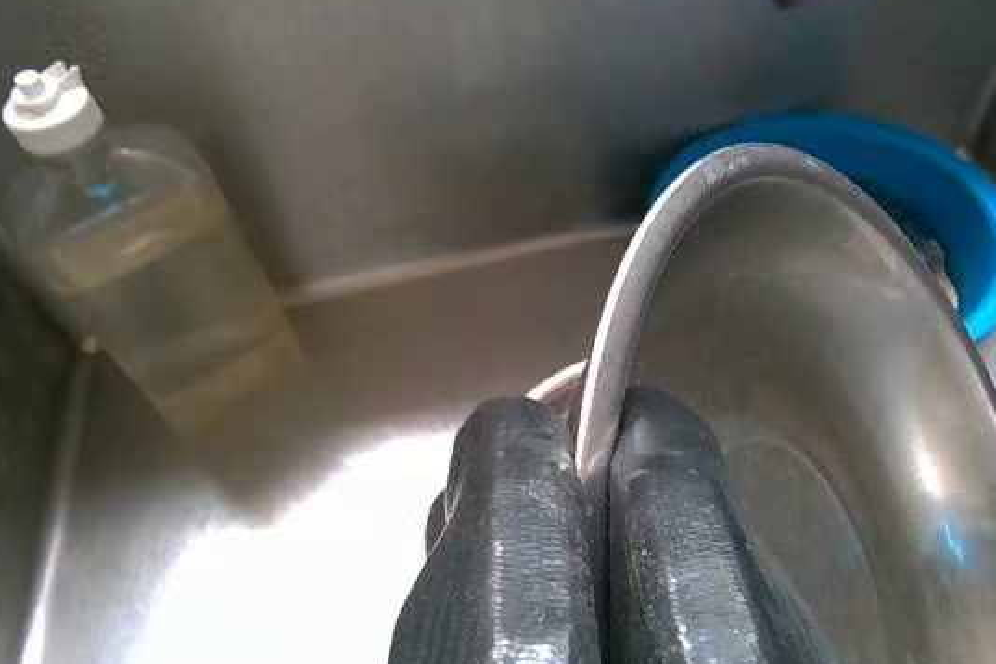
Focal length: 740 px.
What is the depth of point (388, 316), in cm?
38.9
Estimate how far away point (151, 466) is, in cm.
34.5
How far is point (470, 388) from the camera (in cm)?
35.8
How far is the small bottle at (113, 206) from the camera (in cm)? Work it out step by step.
True size: about 15.9 cm
Edge pixels: (14, 83), (255, 384)
Size in the image = sqrt((255 - 14)^2 + (384 - 83)^2) = 386 px
Distance = focal length * true size / size in the image = 740 * 15.9 / 386 = 30.5 cm
